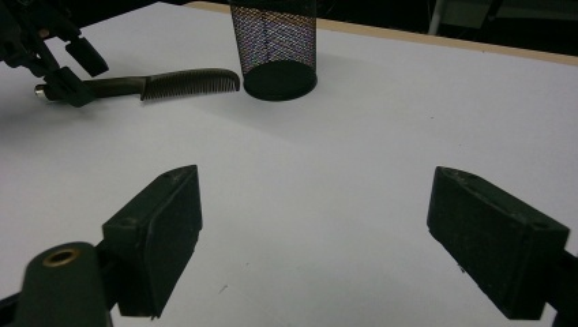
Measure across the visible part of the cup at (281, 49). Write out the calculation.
Real span ≈ 7.5 cm
Endpoints: (238, 50), (315, 49)
Span in pixels = √((315 - 238)² + (50 - 49)²) = 77 px
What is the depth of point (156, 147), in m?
0.26
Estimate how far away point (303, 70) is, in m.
0.30
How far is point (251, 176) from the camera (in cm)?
23.0
